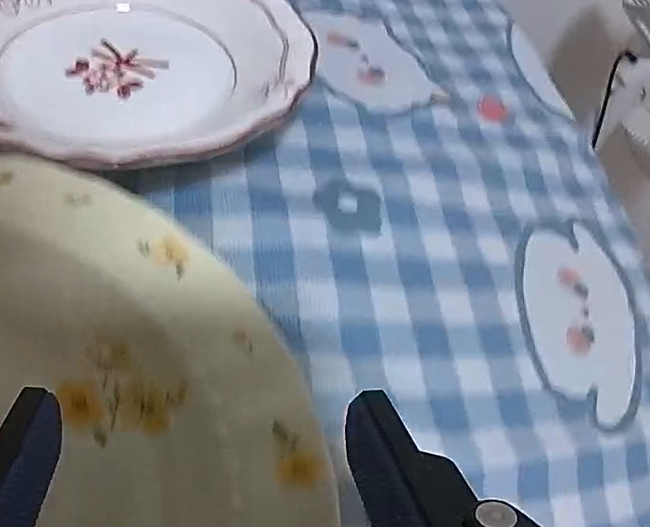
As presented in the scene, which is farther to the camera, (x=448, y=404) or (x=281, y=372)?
(x=448, y=404)

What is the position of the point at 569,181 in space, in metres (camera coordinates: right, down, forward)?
(0.137, -0.044, 0.300)

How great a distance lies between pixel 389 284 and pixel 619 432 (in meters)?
0.117

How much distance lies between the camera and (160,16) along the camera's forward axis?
11.04 inches

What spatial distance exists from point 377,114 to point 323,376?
148 mm

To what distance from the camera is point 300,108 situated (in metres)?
0.271

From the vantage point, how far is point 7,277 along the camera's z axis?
0.148 m

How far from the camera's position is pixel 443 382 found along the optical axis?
0.668 ft

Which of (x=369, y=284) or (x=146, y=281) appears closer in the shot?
(x=146, y=281)

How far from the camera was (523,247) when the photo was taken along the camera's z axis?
10.13 inches

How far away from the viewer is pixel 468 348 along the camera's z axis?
216mm

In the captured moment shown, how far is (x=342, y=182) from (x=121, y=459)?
0.150m

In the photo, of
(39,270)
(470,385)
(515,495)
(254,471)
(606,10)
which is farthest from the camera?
(606,10)

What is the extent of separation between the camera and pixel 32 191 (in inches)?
5.99

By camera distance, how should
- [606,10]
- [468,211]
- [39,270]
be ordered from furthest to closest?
[606,10] → [468,211] → [39,270]

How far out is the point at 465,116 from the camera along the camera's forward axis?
30.7 cm

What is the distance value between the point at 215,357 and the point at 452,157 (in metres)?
0.182

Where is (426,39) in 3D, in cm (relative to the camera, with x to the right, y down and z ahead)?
(7.0, -14.1, 35.2)

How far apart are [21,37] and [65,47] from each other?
2.4cm

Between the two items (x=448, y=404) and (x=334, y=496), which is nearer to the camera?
(x=334, y=496)

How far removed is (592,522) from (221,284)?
0.162 metres

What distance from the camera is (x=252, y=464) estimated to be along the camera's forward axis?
0.129 metres

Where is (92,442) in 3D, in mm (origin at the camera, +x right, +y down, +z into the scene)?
(-60, 49, 141)
